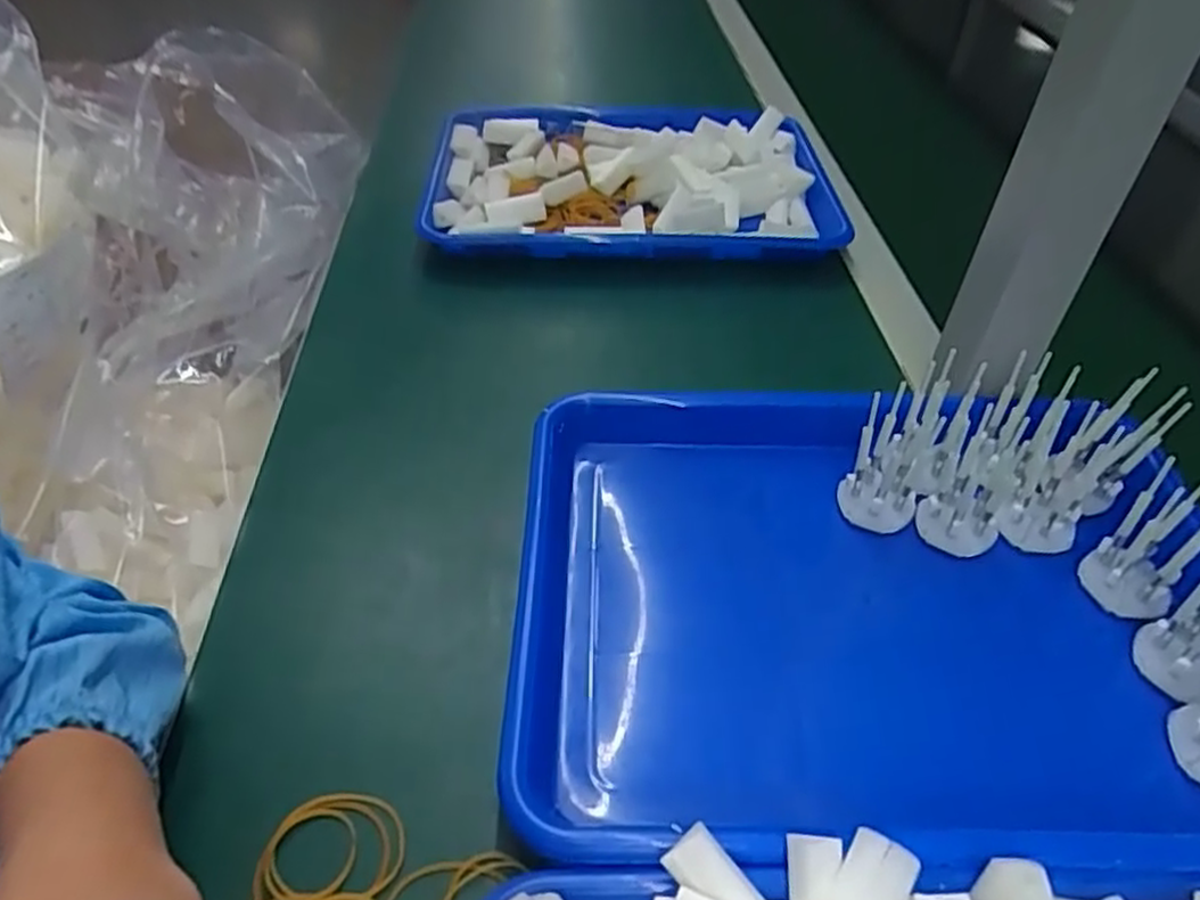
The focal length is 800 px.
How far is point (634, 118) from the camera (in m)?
0.644
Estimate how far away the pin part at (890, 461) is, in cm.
39.8
